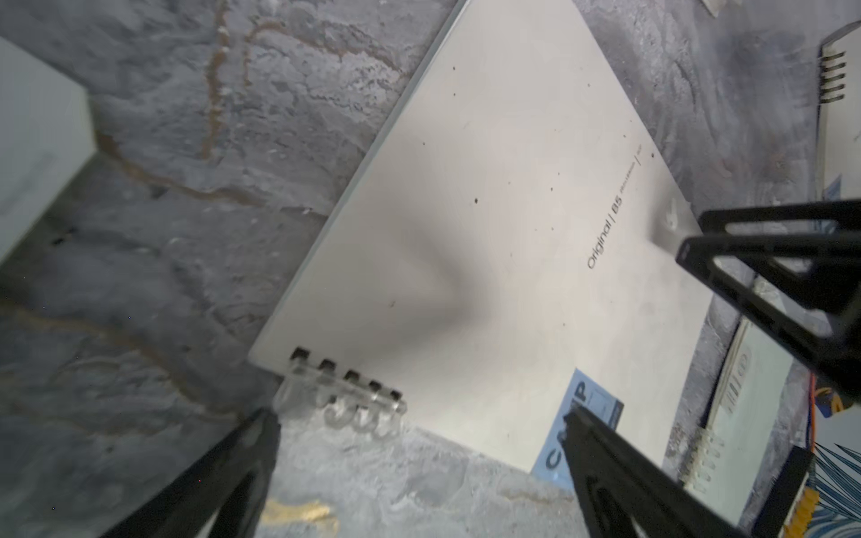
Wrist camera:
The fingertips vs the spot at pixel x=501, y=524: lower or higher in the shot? higher
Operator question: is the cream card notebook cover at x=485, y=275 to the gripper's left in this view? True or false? false
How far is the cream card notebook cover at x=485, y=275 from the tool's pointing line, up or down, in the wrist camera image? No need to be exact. up 19 millimeters
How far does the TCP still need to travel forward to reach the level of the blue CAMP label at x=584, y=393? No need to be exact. ~60 millimeters
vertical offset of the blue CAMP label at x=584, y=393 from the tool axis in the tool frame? down 59 millimeters
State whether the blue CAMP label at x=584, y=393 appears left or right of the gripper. right
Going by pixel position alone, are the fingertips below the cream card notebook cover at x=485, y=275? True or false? true
